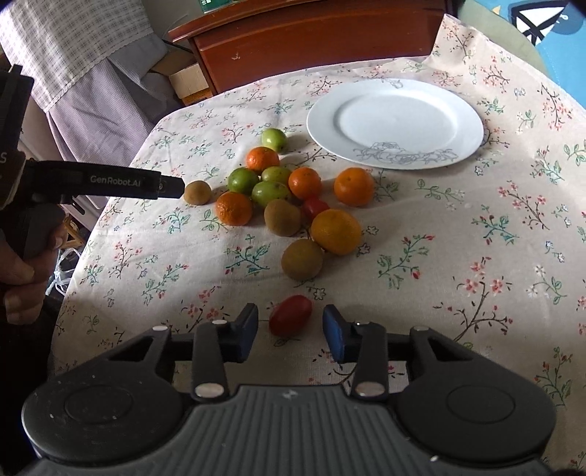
Query: If you measured straight from the surface at x=448, y=238 to the surface at x=373, y=59 with a ruler, what would you get?
[a] 0.367m
[b] 0.806m
Result: a
Query: Work out how far the surface at x=108, y=182 is from the camera's viewpoint.
[a] 0.038m
[b] 0.090m
[c] 0.139m
[d] 0.059m
Result: c
Query: Measured from the camera, is the surface at x=373, y=59 farther than the surface at x=459, y=132?
[a] No
[b] Yes
Result: b
Query: What depth would a depth sensor at the camera report for the surface at x=392, y=72?
[a] 0.353m
[b] 0.191m
Result: a
Query: Tell me the distance between the surface at x=478, y=70 and the surface at x=459, y=132.
[a] 0.342m
[b] 0.161m
[c] 0.727m
Result: b
Query: From where the camera is, is the surface at x=478, y=70 the more distant one compared to the surface at x=336, y=66?
[a] Yes
[b] No
Result: b
